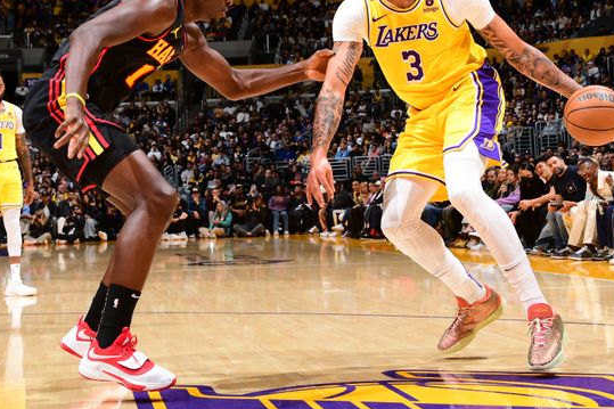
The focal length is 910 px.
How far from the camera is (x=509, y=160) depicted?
1888cm

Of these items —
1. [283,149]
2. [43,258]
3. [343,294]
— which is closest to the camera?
[343,294]

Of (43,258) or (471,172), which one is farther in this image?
(43,258)

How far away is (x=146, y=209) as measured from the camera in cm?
393

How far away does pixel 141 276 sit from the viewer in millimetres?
3924

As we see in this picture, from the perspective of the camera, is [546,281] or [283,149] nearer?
[546,281]

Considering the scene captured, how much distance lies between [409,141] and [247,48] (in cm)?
2946

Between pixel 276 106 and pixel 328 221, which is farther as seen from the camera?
pixel 276 106

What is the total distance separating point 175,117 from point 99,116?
2661cm

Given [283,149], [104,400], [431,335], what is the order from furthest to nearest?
[283,149]
[431,335]
[104,400]

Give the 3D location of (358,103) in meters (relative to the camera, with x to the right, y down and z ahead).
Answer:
(1.53, -3.03, 27.21)

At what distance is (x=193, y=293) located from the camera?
8.44 m

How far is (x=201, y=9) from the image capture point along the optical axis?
4.22m

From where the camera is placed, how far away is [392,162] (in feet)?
16.4

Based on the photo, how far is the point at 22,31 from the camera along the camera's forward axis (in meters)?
34.8

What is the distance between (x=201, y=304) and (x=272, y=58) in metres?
26.5

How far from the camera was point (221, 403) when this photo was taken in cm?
368

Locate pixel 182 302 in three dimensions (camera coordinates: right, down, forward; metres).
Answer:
(-1.05, 0.83, 7.68)

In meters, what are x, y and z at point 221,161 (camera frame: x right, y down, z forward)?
(-2.33, -1.18, 24.70)

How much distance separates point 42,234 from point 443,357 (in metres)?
16.1

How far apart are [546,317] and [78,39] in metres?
2.48

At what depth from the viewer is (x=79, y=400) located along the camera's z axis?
12.7 feet

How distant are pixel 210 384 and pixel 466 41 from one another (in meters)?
2.22
